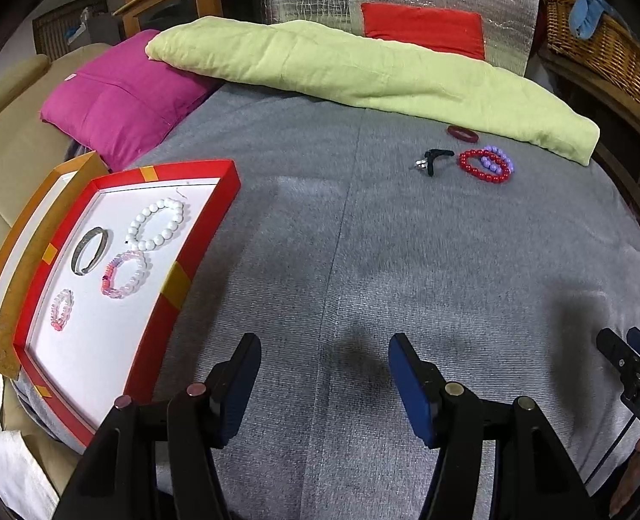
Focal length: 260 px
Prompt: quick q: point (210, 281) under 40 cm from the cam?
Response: Yes.

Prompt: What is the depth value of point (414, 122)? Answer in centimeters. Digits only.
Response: 33.5

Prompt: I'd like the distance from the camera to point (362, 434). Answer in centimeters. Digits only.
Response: 12.4

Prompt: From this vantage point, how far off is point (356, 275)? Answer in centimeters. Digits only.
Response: 18.4

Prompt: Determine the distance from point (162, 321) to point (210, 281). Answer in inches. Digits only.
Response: 1.9

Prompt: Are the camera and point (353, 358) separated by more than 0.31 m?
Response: No.

